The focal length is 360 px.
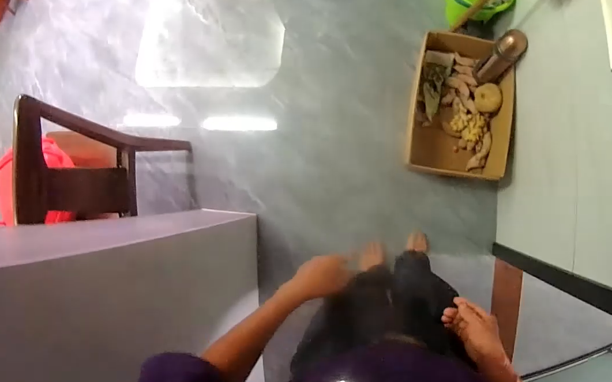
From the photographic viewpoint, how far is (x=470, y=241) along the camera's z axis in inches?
48.57

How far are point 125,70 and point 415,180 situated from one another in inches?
55.59

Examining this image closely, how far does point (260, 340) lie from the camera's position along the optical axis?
0.468 metres

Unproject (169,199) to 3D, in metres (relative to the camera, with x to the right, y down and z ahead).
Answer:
(-0.587, 0.050, 1.449)

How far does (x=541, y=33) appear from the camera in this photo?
85.8 centimetres

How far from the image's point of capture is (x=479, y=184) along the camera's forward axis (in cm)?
122.5

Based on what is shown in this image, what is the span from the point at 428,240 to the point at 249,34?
1117 mm

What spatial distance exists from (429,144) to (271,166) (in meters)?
0.601

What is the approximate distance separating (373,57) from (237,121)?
23.40 inches

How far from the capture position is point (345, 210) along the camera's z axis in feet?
4.248

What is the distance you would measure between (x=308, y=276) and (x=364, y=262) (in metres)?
0.753

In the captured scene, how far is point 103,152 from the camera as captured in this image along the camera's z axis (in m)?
0.977

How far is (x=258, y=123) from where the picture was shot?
136.0 centimetres

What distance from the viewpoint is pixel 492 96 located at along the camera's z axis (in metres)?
1.135

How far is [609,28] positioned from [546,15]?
37.8 cm

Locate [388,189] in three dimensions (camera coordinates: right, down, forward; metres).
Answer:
(0.299, -0.004, 1.275)

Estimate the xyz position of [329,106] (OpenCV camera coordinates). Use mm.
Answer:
(85, -318, 1320)

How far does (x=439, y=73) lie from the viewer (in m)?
1.208
